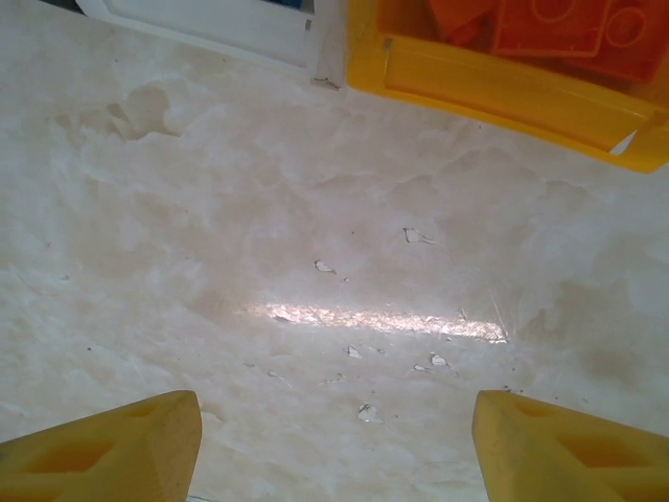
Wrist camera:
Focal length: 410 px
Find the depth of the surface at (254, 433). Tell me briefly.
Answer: About 277 millimetres from the camera.
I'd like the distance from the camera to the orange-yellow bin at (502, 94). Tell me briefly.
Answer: 145 millimetres from the camera.
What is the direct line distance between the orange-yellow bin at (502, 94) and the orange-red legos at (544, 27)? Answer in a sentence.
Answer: I get 23 millimetres.
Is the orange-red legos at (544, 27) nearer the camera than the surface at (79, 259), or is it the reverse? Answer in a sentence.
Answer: The orange-red legos at (544, 27) is closer to the camera.
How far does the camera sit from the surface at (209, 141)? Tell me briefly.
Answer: 218 millimetres or so.
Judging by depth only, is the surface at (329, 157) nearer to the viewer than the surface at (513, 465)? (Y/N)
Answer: N
